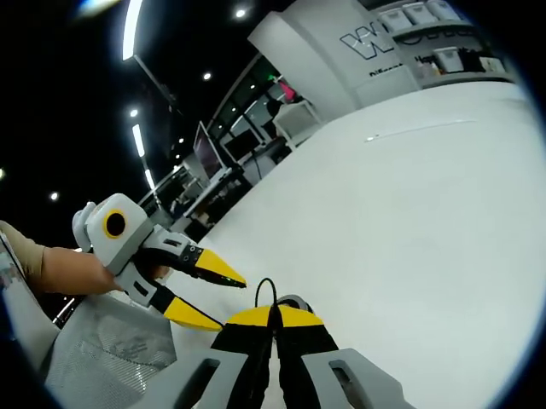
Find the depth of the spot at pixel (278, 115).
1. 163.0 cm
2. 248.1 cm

1

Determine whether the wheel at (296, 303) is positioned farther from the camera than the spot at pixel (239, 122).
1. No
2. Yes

1

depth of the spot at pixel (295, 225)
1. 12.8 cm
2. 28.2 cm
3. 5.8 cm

2

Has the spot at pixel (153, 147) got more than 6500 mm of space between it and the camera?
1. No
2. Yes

1

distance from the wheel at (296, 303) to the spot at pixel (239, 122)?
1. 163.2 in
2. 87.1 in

1

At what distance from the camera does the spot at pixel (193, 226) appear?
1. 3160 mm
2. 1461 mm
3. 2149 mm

1

